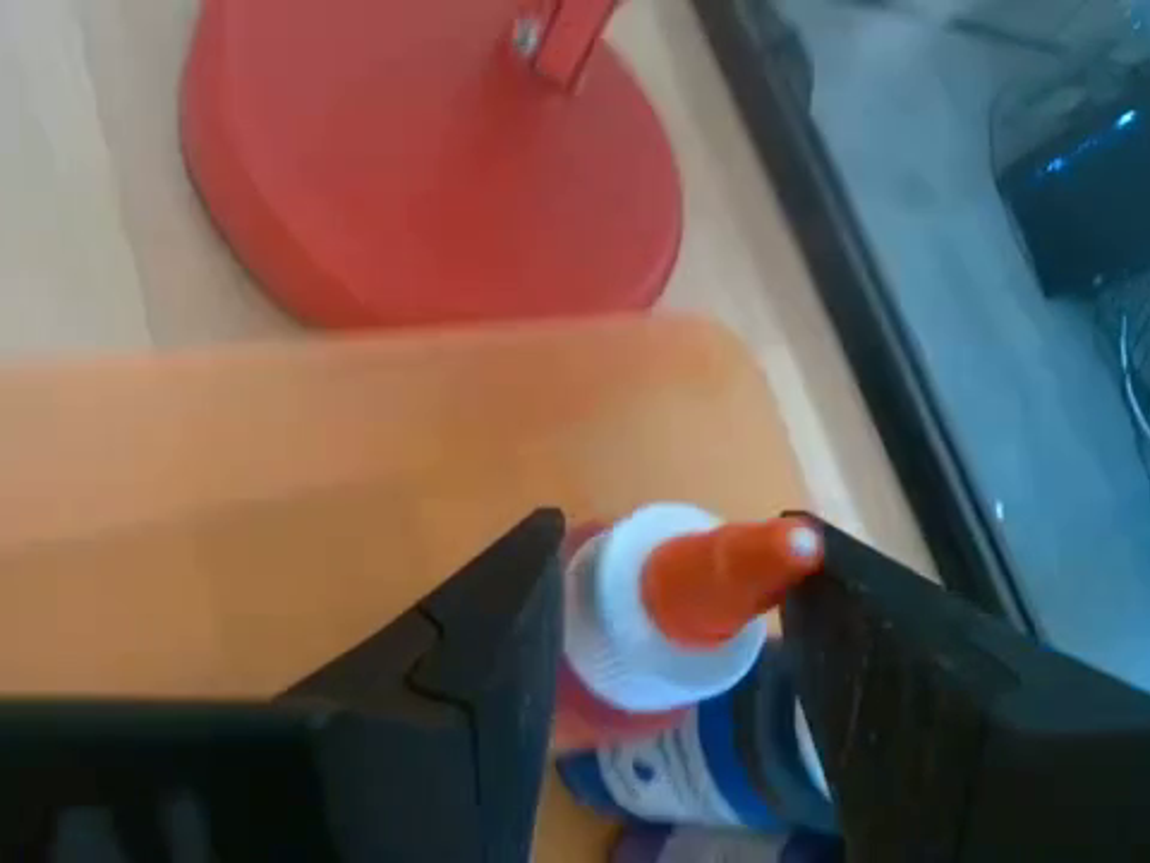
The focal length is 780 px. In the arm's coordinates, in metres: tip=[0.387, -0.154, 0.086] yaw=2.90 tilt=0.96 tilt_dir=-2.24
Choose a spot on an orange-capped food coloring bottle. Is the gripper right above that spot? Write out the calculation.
Orange-capped food coloring bottle: at (681, 576)
Going straight down, the gripper lands at: (672, 562)
Gap right in the image ≈ -0.005 m
Gap up in the image ≈ -0.005 m
Image right, in the arm's axes = (cos(yaw), sin(yaw)) = (cos(2.90), sin(2.90)) = (-0.971, 0.239)
Image up, in the arm's axes = (-sin(yaw), cos(yaw)) = (-0.239, -0.971)
Move = gap right * image right + gap up * image up = -0.005 * (-0.971, 0.239) + (-0.005) * (-0.239, -0.971) = (0.006, 0.004) m
Goal = tip + move = (0.387, -0.154) + (0.006, 0.004) = (0.393, -0.150) m
Distance to move = sqrt(0.006^2 + 0.004^2) = 0.007 m
Lined up (within 0.02 m)? 0.007 < 0.02, so yes
